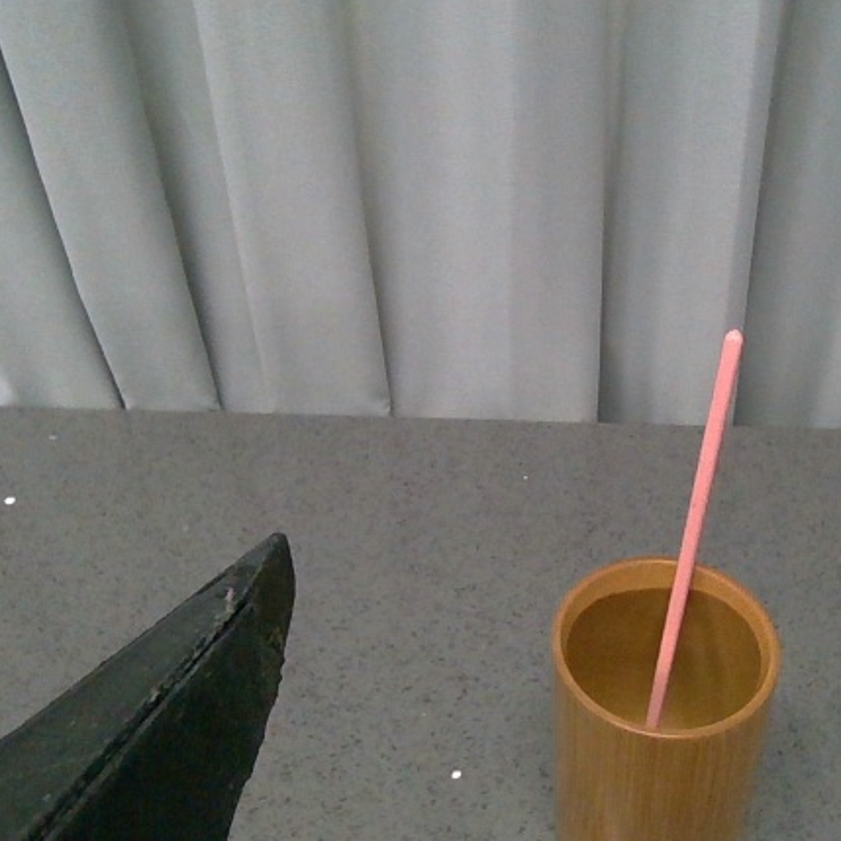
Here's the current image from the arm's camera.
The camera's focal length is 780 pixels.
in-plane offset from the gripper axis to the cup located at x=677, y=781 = right by 1.6 inches, then down by 7.1 inches
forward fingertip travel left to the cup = 3.4 inches
